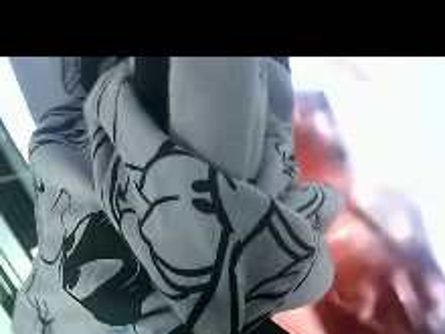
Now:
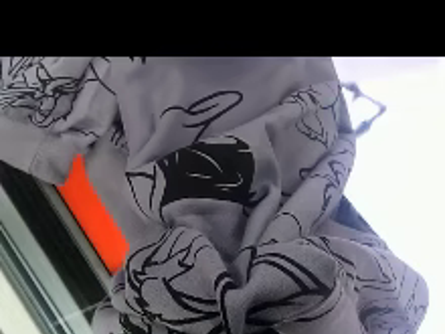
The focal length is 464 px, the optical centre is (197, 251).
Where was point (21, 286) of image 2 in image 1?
out of view
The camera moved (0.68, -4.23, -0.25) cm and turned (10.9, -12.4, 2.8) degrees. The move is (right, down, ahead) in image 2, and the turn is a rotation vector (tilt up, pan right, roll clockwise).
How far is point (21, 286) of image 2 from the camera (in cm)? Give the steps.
Same point in image 1: out of view, so can't triangulate
Depth ~ 46.2 cm
